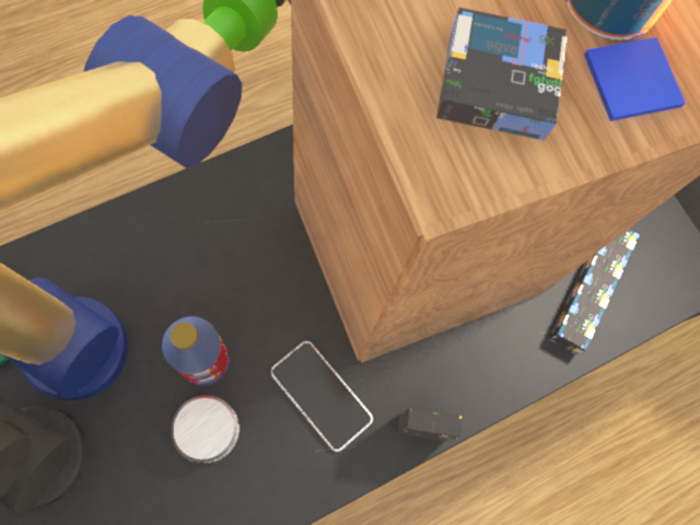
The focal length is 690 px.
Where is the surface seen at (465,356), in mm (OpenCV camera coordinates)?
(164, 133, 981)

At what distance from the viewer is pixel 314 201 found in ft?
2.808

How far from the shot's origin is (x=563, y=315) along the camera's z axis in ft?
3.231

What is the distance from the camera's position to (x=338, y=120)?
58.3 cm

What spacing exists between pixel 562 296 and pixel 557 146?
0.558 m

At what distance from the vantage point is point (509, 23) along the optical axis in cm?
49.8

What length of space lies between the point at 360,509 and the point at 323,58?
1.170 m

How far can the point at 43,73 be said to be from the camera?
1756 millimetres

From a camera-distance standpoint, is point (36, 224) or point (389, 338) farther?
point (36, 224)

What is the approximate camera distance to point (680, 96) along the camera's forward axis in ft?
1.684

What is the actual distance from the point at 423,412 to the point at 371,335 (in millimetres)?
141

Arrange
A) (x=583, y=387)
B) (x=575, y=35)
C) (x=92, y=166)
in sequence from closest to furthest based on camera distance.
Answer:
(x=575, y=35) < (x=92, y=166) < (x=583, y=387)

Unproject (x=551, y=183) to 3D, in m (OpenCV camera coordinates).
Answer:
(0.144, -0.056, 0.491)

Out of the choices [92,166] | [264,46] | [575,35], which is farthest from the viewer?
[264,46]

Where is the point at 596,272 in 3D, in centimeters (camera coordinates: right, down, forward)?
(35.4, 1.5, 99.1)

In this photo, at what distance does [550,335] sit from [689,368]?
84.0 cm

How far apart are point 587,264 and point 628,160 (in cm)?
54.1

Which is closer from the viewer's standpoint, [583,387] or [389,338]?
[389,338]

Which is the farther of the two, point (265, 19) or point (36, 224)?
point (36, 224)

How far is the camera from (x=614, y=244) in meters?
1.006

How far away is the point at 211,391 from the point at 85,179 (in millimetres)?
943

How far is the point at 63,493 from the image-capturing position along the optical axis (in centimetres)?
87.1

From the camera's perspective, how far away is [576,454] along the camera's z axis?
1.562 meters
